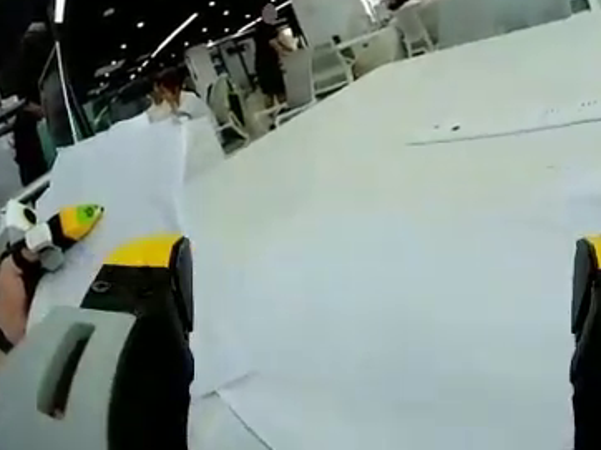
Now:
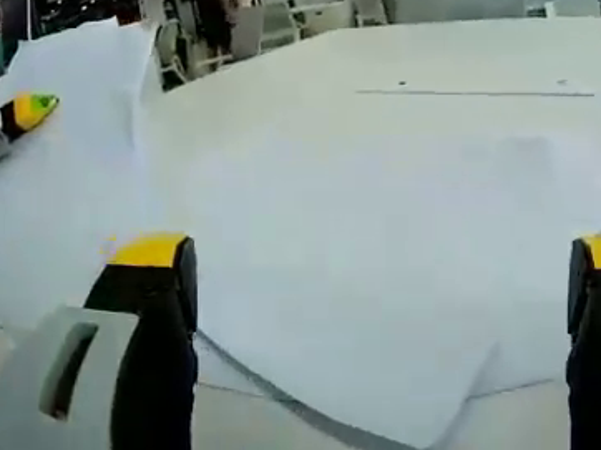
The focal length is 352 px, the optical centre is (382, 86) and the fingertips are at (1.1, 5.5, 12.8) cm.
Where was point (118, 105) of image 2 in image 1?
[160, 206]
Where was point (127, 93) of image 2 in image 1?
[166, 194]
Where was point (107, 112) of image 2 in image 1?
[150, 214]
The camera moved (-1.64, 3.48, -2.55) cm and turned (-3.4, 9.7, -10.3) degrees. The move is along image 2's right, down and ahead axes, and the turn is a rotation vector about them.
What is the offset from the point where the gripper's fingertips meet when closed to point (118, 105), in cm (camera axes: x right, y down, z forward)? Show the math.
Match in image 1: (160, 206)
Lens distortion: too large to triangulate
Depth by eye ≈ 23.4 cm
Right of the camera ≈ -22.2 cm
Down from the camera ≈ 1.6 cm
Offset = (right, down, depth) − fingertips = (-22.2, 1.6, 23.4) − (1.1, 5.5, 12.8) = (-23.3, -3.9, 10.6) cm
Between the fingers? no
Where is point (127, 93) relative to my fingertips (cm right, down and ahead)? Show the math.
Match in image 1: (166, 194)
Lens distortion: too large to triangulate
Depth by eye ≈ 24.3 cm
Right of the camera ≈ -21.9 cm
Down from the camera ≈ 0.6 cm
Offset = (right, down, depth) − fingertips = (-21.9, 0.6, 24.3) − (1.1, 5.5, 12.8) = (-23.0, -4.9, 11.5) cm
Between the fingers? no
